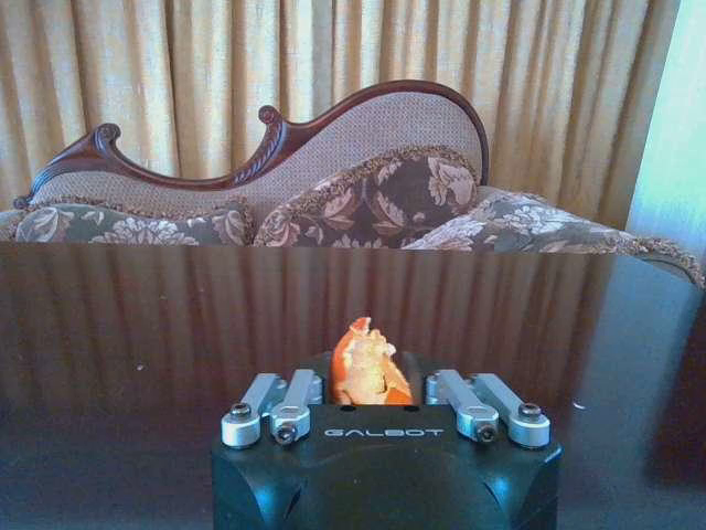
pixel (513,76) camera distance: 206cm
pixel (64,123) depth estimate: 196cm
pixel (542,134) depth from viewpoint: 217cm
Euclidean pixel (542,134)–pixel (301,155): 132cm
